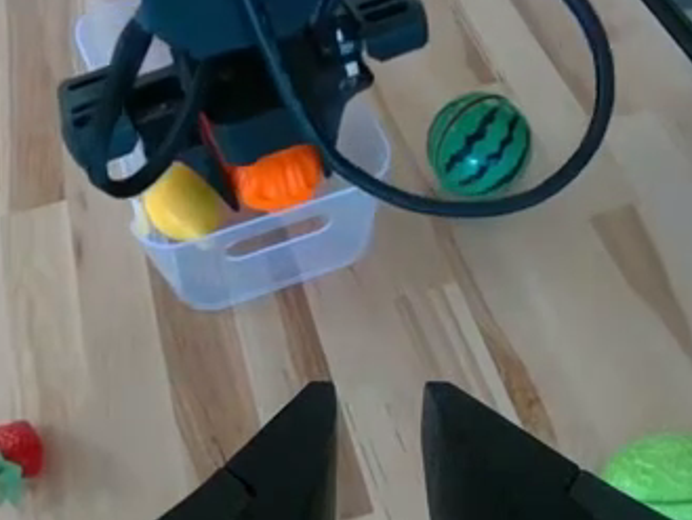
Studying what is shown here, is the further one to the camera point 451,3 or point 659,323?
point 451,3

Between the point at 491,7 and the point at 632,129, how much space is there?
15.2 centimetres

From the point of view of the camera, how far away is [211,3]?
0.24m

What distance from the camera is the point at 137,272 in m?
0.41

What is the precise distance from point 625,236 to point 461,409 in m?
0.36

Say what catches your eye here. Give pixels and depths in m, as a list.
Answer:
- strawberry (3, 453): 0.325 m

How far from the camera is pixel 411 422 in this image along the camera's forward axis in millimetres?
359

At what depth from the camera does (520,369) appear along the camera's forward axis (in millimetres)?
374

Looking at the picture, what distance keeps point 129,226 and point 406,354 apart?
0.642 ft

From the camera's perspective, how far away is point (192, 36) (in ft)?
0.81

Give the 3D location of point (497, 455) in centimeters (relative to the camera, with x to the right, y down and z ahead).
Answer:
(1.8, 2.3, 7.9)

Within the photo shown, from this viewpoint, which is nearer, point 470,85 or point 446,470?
point 446,470

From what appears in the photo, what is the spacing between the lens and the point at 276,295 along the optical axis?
403mm

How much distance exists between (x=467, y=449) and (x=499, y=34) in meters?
0.49

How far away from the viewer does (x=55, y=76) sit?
51.2cm

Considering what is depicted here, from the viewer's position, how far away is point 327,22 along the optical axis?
0.903 ft

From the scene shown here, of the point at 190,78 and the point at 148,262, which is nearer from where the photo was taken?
the point at 190,78

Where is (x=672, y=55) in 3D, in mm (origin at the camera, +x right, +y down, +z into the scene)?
(235, -147, 503)
